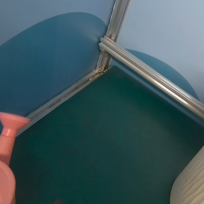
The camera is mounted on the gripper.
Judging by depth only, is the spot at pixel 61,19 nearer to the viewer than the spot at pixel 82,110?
Yes

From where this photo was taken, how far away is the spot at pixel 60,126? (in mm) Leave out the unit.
487

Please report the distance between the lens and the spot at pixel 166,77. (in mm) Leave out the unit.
601

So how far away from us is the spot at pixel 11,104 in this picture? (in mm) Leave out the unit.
460

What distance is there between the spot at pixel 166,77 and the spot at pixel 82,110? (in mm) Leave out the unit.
288

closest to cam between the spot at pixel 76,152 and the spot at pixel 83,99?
spot at pixel 76,152

